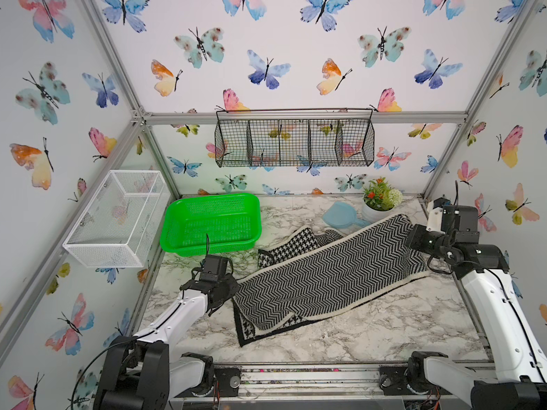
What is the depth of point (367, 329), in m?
0.851
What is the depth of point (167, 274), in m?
0.975
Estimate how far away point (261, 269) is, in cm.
93.9
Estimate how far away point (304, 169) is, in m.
1.169
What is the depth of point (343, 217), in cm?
115.3
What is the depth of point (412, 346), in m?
0.820
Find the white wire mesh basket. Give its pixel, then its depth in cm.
(123, 213), 77.9 cm
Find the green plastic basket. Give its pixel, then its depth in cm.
(195, 225), 112.3 cm
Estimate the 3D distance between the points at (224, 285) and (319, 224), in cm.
52.1
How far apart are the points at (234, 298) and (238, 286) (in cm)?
9.0
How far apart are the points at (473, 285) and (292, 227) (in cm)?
72.2
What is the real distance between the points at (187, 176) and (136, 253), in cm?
63.3
